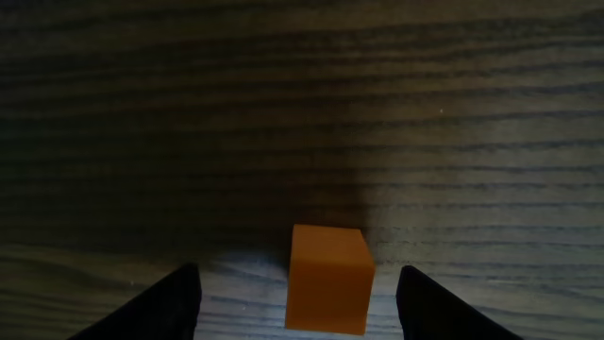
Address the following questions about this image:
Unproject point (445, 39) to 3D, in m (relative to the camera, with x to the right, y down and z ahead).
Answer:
(0.051, -0.044, 0.102)

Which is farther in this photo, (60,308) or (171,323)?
(60,308)

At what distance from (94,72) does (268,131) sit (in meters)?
0.064

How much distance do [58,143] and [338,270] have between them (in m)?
0.110

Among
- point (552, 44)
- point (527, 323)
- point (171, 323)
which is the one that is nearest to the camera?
point (171, 323)

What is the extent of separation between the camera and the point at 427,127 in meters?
0.108

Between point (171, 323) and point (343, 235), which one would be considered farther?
point (343, 235)

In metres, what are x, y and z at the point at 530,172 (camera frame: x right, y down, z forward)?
(0.086, 0.001, 0.111)

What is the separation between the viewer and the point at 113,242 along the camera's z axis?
0.119m

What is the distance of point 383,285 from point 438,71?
0.272ft

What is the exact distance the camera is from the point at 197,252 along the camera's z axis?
0.120m

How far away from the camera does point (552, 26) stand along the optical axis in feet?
0.331

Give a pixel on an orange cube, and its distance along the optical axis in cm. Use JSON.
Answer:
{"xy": [327, 280], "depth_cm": 9.2}

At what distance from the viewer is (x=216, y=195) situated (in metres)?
0.115

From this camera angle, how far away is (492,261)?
0.119 m

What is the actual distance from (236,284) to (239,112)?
0.222 feet

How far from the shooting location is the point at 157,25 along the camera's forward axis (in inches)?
4.05

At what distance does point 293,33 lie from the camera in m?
0.103
